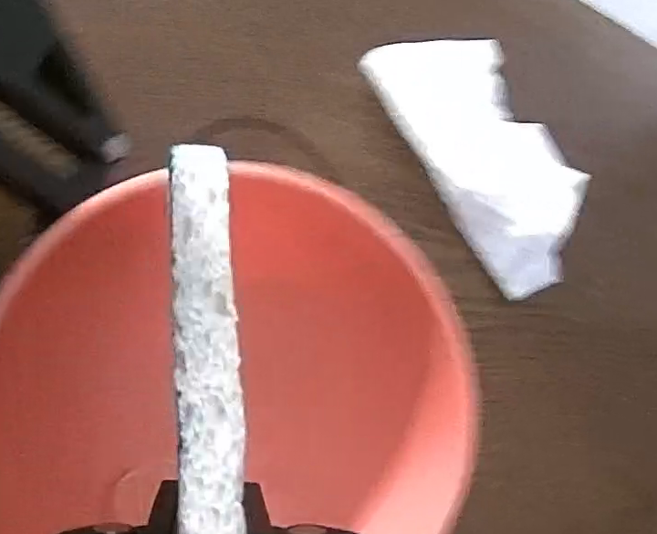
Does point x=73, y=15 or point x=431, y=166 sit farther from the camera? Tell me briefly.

I think point x=431, y=166.

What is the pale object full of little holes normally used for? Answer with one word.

Cleaning

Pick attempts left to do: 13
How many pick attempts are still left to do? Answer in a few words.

13 pick attempts

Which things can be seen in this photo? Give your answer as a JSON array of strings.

["red bowl-like container", "white sponge-like strip", "crumpled white paper or cloth", "black object", "black gripper jaws", "dark brown wooden surface"]

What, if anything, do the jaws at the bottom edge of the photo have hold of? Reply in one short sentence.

The gripper is holding a white, porous sponge-like strip.

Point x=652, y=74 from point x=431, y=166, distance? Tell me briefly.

I get 36.2 cm.

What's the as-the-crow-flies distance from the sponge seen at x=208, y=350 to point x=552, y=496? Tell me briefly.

Straight line: 31.5 cm.

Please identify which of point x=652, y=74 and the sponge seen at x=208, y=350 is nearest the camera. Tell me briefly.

The sponge seen at x=208, y=350.

